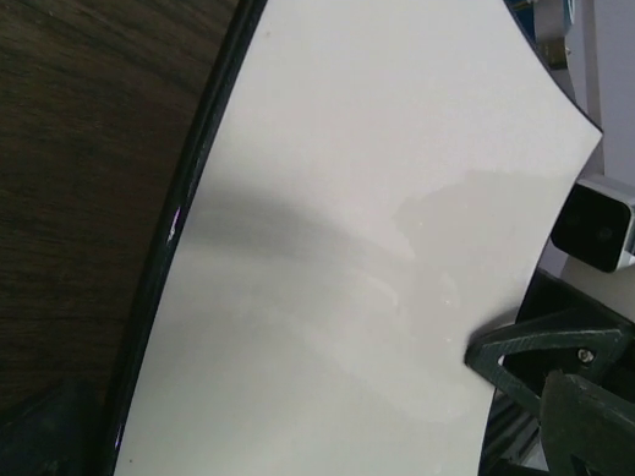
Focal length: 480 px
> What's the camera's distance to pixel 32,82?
Close to 13.0 centimetres.
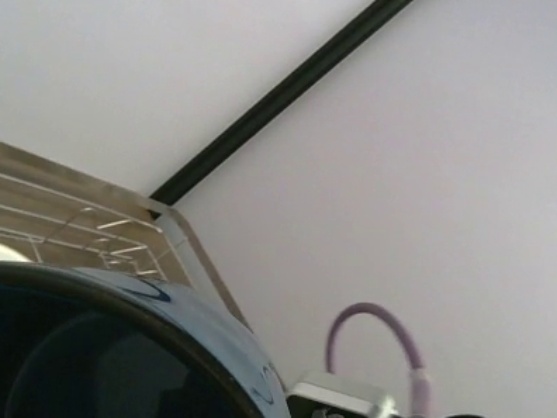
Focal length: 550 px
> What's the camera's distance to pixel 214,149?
Close to 96.3 centimetres.
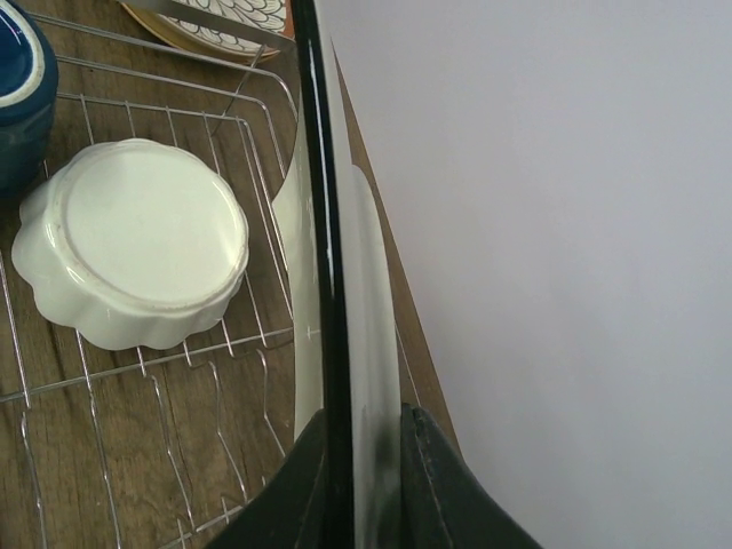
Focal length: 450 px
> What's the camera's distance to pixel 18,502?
Close to 24.5 centimetres.
